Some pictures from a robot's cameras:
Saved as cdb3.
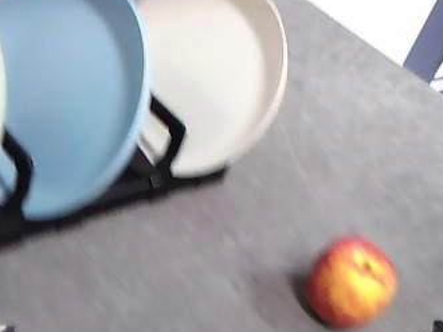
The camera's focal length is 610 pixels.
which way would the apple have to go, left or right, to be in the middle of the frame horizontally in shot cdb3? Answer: left
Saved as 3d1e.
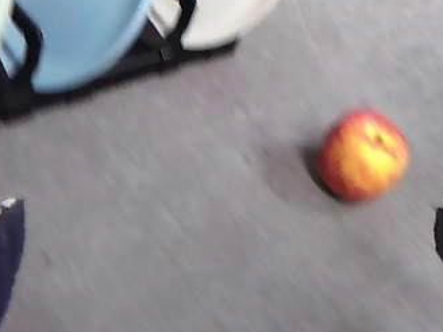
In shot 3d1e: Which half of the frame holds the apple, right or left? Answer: right
